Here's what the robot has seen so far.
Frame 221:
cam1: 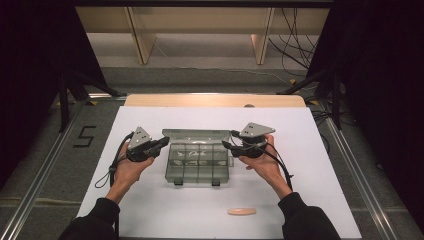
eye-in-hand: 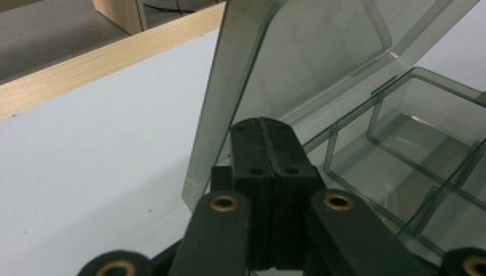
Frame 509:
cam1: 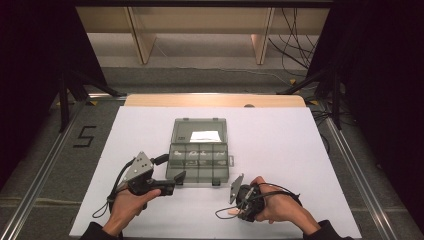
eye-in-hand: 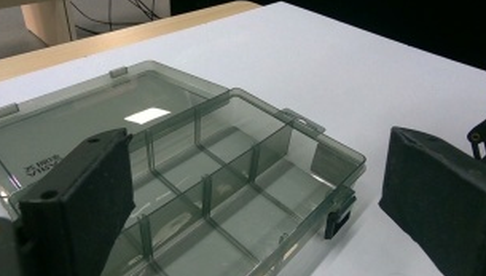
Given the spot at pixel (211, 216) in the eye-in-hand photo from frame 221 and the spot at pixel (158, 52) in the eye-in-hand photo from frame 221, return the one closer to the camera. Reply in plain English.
Looks like the spot at pixel (211, 216) in the eye-in-hand photo from frame 221.
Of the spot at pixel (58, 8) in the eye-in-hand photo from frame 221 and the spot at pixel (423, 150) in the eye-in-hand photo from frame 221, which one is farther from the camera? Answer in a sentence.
That's the spot at pixel (58, 8) in the eye-in-hand photo from frame 221.
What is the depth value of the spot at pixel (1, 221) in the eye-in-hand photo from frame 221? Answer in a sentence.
I'd estimate 8.2 inches.
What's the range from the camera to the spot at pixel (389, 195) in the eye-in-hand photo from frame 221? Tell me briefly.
8.7 inches, roughly.
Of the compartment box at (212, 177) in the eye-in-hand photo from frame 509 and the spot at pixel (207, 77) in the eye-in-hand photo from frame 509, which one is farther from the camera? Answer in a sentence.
The more distant is the spot at pixel (207, 77) in the eye-in-hand photo from frame 509.
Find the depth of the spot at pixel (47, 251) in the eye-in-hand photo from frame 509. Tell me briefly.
Maybe 2.6 inches.
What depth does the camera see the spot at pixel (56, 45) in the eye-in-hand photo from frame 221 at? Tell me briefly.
About 65.2 inches.
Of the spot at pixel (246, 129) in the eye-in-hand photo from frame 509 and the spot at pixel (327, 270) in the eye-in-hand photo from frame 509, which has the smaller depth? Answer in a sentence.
The spot at pixel (327, 270) in the eye-in-hand photo from frame 509 is closer.
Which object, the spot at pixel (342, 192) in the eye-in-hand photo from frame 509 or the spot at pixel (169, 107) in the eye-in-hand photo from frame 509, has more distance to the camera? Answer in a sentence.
The spot at pixel (169, 107) in the eye-in-hand photo from frame 509 is deeper.
